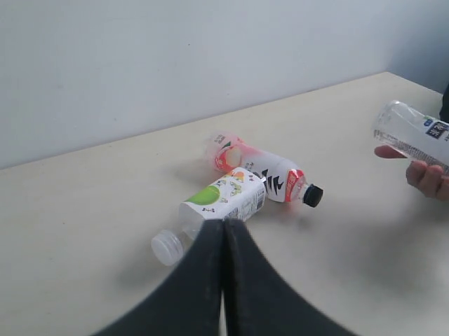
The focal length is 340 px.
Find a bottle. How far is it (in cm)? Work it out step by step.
Position in the image: (228, 153)
Endpoints: (206, 143), (320, 199)
Apparent span = √((320 − 206)² + (199 − 143)²) = 127 px
True span ≈ 20.2 cm
Distance from the camera = focal length × true span ÷ apparent span = 340 × 20.2 ÷ 127 = 54.1 cm
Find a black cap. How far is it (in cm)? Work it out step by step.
Position in the image: (313, 192)
Endpoints: (308, 204), (317, 187)
Apparent span = √((317 − 308)² + (204 − 187)²) = 19 px
True span ≈ 2.9 cm
Distance from the camera = focal length × true span ÷ apparent span = 340 × 2.9 ÷ 19 = 51.9 cm
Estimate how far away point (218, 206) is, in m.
0.44
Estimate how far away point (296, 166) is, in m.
0.52
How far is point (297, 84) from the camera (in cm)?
83.7
